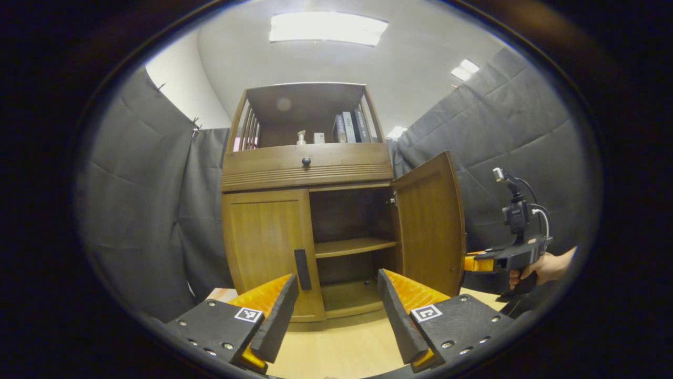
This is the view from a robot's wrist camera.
If you measured straight from pixel (262, 205) to the shoe cabinet at (307, 163) with a ruler, what would you get?
73 millimetres.
From where this photo was taken, how far away is pixel (393, 288)?
100 millimetres.
If I'm looking through this camera, how far away is pixel (245, 153)?
180 millimetres.
depth check: pixel (368, 99) beyond pixel (299, 165)? Answer yes or no.
Yes.
